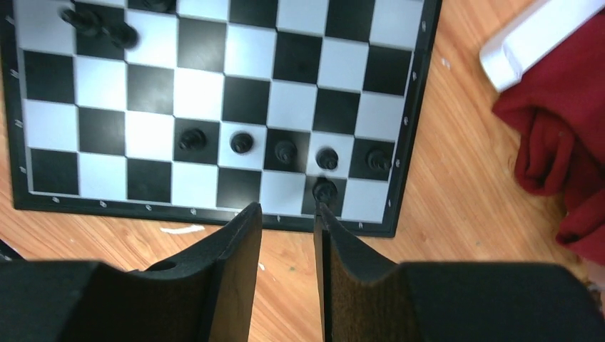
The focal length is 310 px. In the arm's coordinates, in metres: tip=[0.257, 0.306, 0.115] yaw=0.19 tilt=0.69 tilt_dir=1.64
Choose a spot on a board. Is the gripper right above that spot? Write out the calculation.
Board: pixel (301, 71)
Spot straight below the gripper: (281, 177)
Error right in the picture ≈ 0.014 m
Error up in the picture ≈ 0.073 m
Picture right, in the arm's axes = (cos(yaw), sin(yaw)) = (cos(0.19), sin(0.19)) = (0.982, 0.189)
Picture up, in the arm's axes = (-sin(yaw), cos(yaw)) = (-0.189, 0.982)
Move = error right × picture right + error up × picture up = 0.014 × (0.982, 0.189) + 0.073 × (-0.189, 0.982) = (0.000, 0.074) m
Goal = tip + move = (0.257, 0.306) + (0.000, 0.074) = (0.257, 0.380) m
Length of the move = √(0.000² + 0.074²) = 0.074 m
Lined up (within 0.02 m)? 0.074 ≥ 0.02, so no
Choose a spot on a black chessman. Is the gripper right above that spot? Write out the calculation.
Black chessman: pixel (85, 21)
Spot straight below the gripper: (281, 177)
Error right in the picture ≈ -0.115 m
Error up in the picture ≈ 0.100 m
Picture right, in the arm's axes = (cos(yaw), sin(yaw)) = (cos(0.19), sin(0.19)) = (0.982, 0.189)
Picture up, in the arm's axes = (-sin(yaw), cos(yaw)) = (-0.189, 0.982)
Move = error right × picture right + error up × picture up = -0.115 × (0.982, 0.189) + 0.100 × (-0.189, 0.982) = (-0.132, 0.076) m
Goal = tip + move = (0.257, 0.306) + (-0.132, 0.076) = (0.125, 0.382) m
Length of the move = √((-0.132)² + 0.076²) = 0.152 m
Lined up (within 0.02 m)? 0.152 ≥ 0.02, so no
